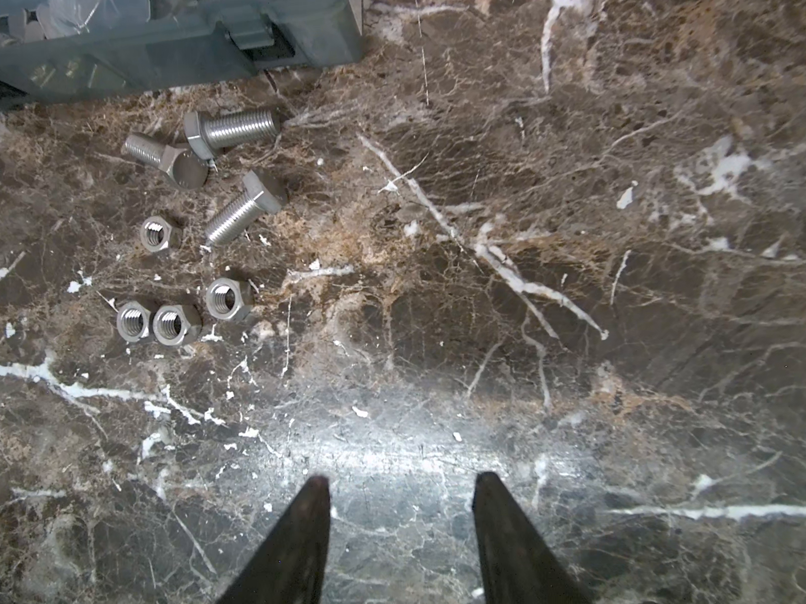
Q: Advance the TCP 5 cm along its approach direction: would it remain short of the silver hex nut at (177,325)? Return JSON.
A: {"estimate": true}
Q: tool tip to the silver screw at (227,131), distance please
In cm, please. Return JSON.
A: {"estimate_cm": 20.3}
Q: Do you need to move left to be aligned with the silver hex nut at (177,325)? Return JSON.
A: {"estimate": true}
